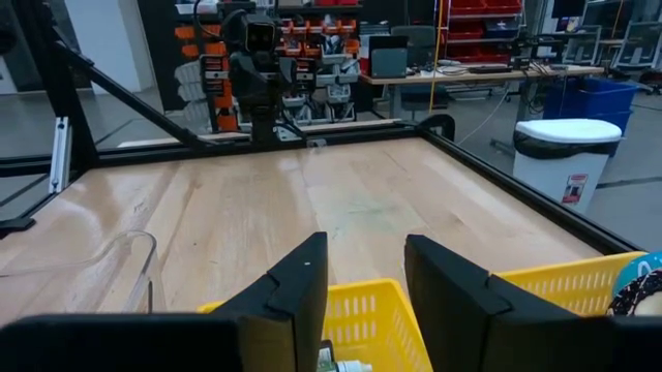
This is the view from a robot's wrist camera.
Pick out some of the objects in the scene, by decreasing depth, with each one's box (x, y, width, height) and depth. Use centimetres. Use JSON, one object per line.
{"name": "red storage bin", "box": [447, 45, 35, 18], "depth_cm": 450.4}
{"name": "red storage bin", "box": [448, 21, 36, 19], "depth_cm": 441.3}
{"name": "black office chair", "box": [391, 26, 56, 95], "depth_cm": 274.7}
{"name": "blue plastic bin", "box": [544, 79, 93, 40], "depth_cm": 259.9}
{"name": "orange storage bin", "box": [345, 39, 15, 15], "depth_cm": 229.0}
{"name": "orange storage bin", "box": [339, 20, 18, 13], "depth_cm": 227.1}
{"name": "white trash can", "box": [513, 119, 109, 94], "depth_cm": 158.7}
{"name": "clear plastic container", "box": [0, 231, 166, 93], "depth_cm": 36.9}
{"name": "yellow plastic basket", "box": [496, 252, 150, 64], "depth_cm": 27.9}
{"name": "yellow plastic basket", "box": [322, 279, 110, 93], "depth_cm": 27.4}
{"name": "blue round object", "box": [612, 252, 50, 46], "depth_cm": 25.7}

